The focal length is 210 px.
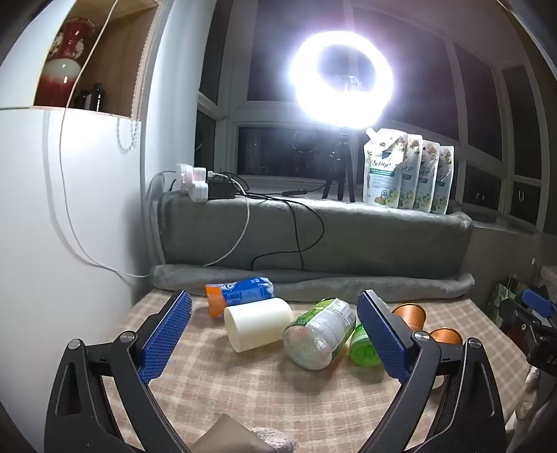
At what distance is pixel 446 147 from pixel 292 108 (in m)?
0.815

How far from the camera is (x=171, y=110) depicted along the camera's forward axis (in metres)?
0.498

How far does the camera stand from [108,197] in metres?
0.333

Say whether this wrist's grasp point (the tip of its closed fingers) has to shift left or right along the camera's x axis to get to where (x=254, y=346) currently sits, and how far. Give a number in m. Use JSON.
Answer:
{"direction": "left", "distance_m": 0.030}

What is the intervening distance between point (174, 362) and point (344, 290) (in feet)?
1.167

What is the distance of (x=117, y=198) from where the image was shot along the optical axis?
36.1 centimetres

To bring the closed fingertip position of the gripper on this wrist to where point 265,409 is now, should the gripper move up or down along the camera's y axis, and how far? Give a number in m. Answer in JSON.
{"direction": "down", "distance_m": 0.186}

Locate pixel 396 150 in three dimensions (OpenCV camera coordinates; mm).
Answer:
(333, -224, 490)

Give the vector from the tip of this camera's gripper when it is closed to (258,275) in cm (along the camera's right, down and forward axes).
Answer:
(-3.4, 5.8, 32.1)

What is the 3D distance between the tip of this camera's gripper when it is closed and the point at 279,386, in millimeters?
207

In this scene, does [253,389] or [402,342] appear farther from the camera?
[253,389]

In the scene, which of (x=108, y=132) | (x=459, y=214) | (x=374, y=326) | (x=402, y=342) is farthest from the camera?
(x=459, y=214)

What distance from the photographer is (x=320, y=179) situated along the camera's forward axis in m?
1.205

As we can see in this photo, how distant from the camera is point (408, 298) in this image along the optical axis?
16.45 inches

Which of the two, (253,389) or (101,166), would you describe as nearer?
(253,389)

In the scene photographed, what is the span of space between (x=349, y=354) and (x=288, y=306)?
0.125 metres

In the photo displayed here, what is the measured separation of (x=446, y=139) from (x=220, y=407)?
5.629ft

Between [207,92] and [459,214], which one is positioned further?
[207,92]

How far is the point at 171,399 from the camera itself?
18.9 cm

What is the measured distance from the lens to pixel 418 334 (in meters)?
0.064

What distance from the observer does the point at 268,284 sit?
0.387 meters

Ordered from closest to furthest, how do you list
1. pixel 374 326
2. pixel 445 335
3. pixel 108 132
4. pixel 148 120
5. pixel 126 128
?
pixel 374 326 → pixel 445 335 → pixel 108 132 → pixel 126 128 → pixel 148 120

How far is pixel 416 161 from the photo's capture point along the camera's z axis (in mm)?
495

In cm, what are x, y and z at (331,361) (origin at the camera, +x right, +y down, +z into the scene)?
(7.6, 17.4, 24.2)

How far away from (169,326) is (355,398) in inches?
10.78

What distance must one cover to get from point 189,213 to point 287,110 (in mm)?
891

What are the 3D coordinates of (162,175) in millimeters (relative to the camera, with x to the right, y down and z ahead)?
(-310, -155, 517)
